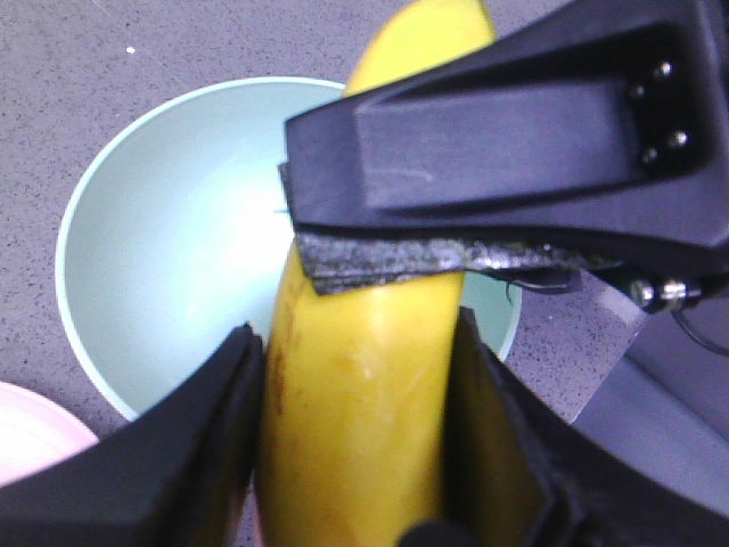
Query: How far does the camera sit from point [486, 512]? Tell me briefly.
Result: Looking through the camera, point [486, 512] is about 8.8 centimetres away.
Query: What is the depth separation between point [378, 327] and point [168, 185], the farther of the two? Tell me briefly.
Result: Depth-wise, point [168, 185] exceeds point [378, 327] by 18.6 centimetres.
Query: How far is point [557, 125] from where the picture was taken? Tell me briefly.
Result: The camera is separated from point [557, 125] by 9.8 centimetres.
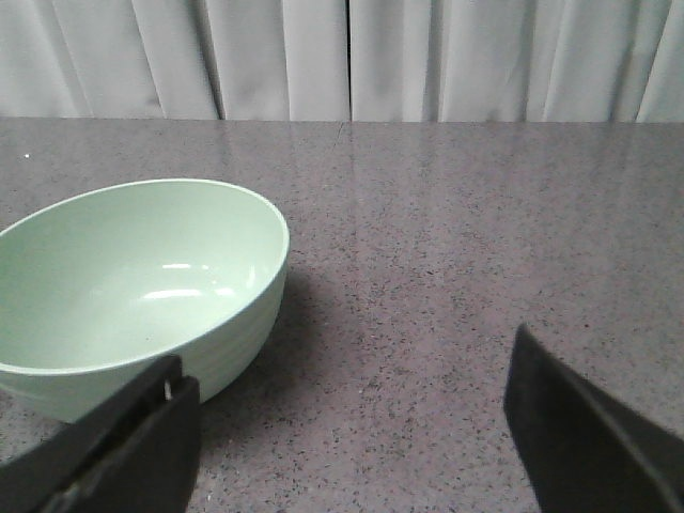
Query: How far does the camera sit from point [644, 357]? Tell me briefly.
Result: Looking through the camera, point [644, 357] is about 36.8 centimetres away.
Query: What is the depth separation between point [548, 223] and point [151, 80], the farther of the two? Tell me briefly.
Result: Depth-wise, point [151, 80] exceeds point [548, 223] by 25.8 centimetres.
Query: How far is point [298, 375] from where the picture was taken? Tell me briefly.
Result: The camera is separated from point [298, 375] by 36.7 centimetres.
